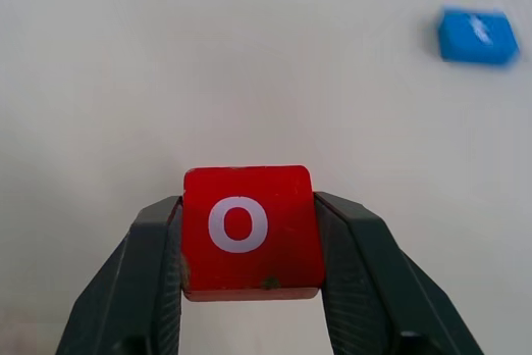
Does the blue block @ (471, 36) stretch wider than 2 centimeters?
Yes.

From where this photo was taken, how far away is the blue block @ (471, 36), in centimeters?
Approx. 18.3 centimeters.

